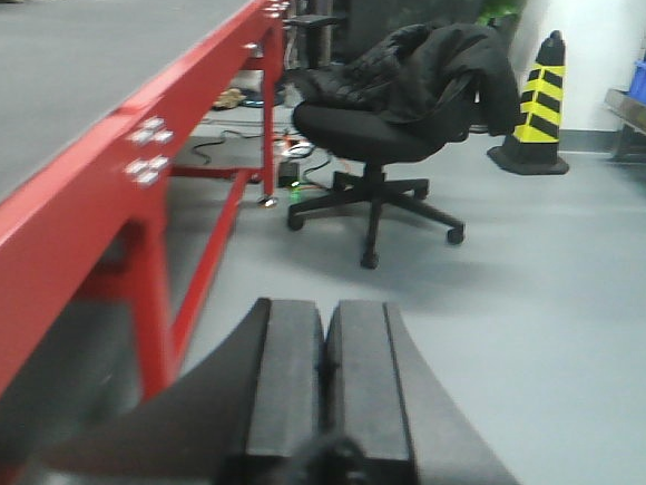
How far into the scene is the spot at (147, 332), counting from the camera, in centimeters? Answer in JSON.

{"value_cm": 78.6}

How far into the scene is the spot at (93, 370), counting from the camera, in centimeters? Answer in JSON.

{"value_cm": 131.2}

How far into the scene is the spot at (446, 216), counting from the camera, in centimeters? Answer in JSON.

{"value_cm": 188.4}

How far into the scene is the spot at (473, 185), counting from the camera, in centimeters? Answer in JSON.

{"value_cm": 231.9}

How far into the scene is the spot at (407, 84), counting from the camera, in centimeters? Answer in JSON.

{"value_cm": 153.1}

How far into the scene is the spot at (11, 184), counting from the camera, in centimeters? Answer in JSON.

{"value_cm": 41.7}

